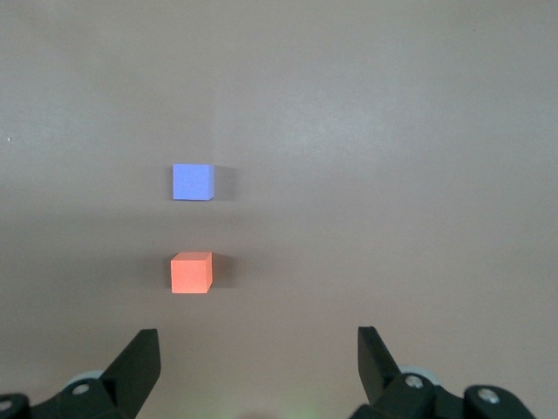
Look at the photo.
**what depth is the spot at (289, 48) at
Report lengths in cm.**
60

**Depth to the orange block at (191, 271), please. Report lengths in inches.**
23

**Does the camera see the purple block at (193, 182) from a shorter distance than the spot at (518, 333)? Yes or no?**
yes

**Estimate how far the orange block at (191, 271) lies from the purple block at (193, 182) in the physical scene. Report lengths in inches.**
6

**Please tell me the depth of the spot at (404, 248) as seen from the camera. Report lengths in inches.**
26

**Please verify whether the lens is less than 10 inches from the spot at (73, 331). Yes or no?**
no

